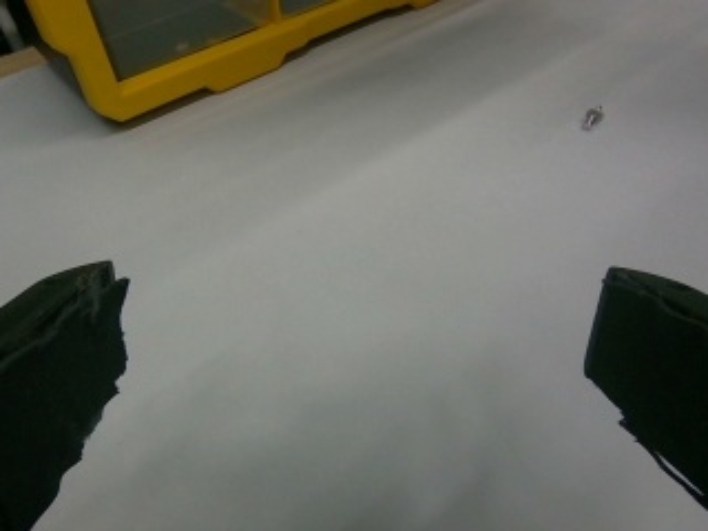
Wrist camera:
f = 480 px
Of the pair the point at column 67, row 377 and the point at column 302, row 326, the one farther out is the point at column 302, row 326.
In camera coordinates, the point at column 560, row 162 has a depth of 10 inches.
In this image, the depth of the point at column 540, row 348 is roughly 7 inches.
The point at column 642, row 142 has a depth from the camera of 11 inches.
The camera sees the point at column 248, row 425 at a depth of 6 inches.
